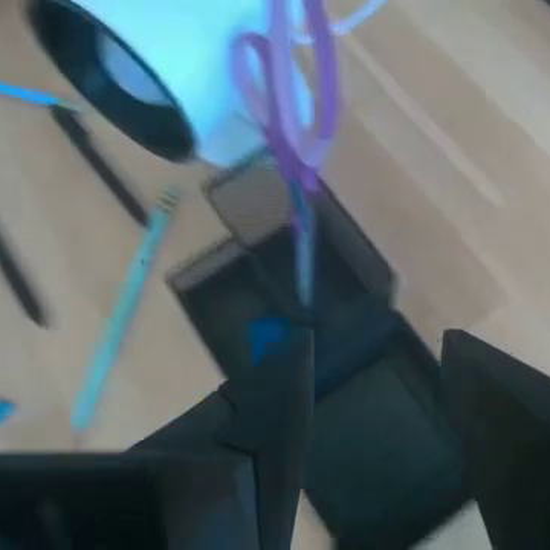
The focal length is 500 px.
To face the purple-handled scissors seen at x=286, y=92 head-on, the hand should translate 0.04 m to the left and 0.05 m up.
